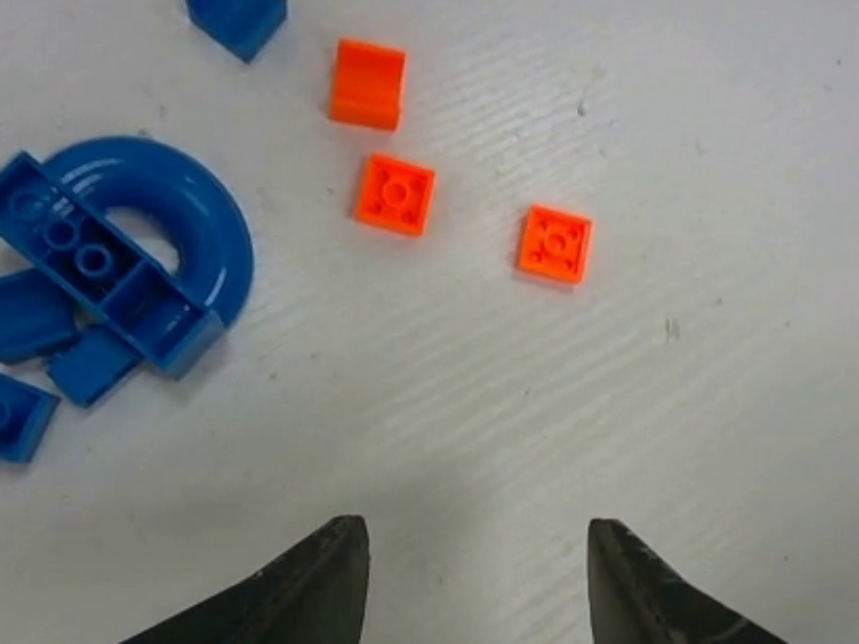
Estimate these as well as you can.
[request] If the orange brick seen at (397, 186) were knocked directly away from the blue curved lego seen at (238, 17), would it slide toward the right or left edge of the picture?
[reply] Right.
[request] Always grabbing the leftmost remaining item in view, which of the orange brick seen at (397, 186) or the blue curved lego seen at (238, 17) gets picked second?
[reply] The orange brick.
